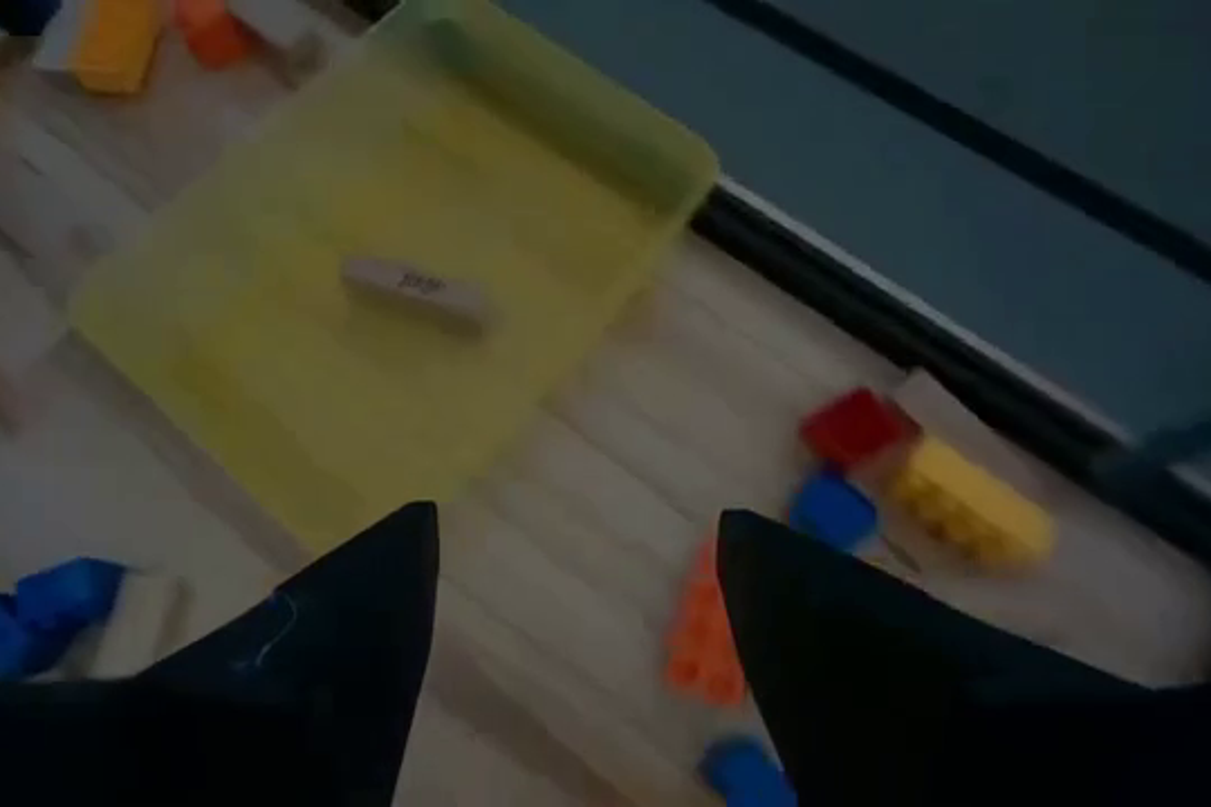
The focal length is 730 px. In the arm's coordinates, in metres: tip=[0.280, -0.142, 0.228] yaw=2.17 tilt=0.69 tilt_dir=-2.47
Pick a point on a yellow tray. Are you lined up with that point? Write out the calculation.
Yellow tray: at (463, 160)
Going straight down, the gripper lands at: (574, 619)
Offset right in the image ≈ -0.057 m
Offset up in the image ≈ 0.253 m
Image right, in the arm's axes = (cos(yaw), sin(yaw)) = (cos(2.17), sin(2.17)) = (-0.564, 0.826)
Image up, in the arm's axes = (-sin(yaw), cos(yaw)) = (-0.826, -0.564)
Move = offset right * image right + offset up * image up = -0.057 * (-0.564, 0.826) + 0.253 * (-0.826, -0.564) = (-0.177, -0.190) m
Goal = tip + move = (0.280, -0.142) + (-0.177, -0.190) = (0.103, -0.332) m
Distance to move = sqrt((-0.177)^2 + (-0.190)^2) = 0.260 m
Lined up (within 0.02 m)? 0.260 >= 0.02, so no
